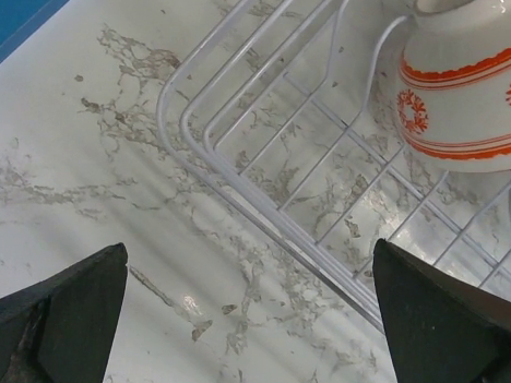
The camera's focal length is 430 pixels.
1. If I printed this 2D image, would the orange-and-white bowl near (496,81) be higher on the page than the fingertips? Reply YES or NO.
YES
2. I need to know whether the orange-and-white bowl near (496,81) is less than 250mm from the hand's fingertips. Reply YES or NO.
YES
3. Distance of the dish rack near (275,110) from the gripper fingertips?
5.6in
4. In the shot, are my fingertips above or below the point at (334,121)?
below
